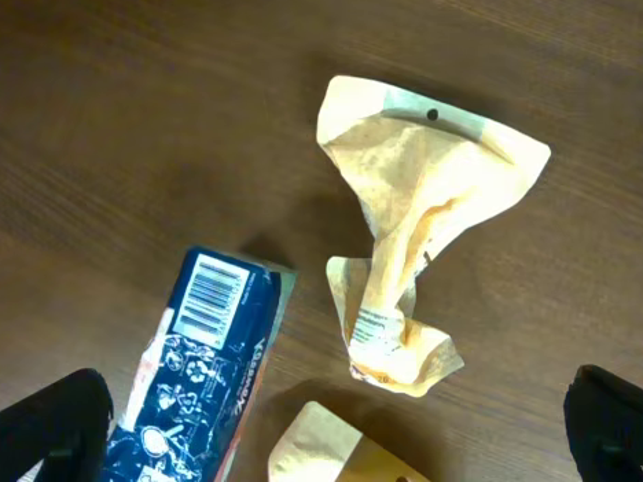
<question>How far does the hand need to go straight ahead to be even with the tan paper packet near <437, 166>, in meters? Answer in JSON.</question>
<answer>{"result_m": 0.189}</answer>
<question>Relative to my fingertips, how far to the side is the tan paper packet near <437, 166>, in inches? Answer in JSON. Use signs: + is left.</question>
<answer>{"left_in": -2.0}</answer>
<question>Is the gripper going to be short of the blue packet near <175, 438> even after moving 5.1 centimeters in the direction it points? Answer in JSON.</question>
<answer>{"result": true}</answer>
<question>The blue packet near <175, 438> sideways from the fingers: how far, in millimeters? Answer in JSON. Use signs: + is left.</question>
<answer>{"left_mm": 95}</answer>
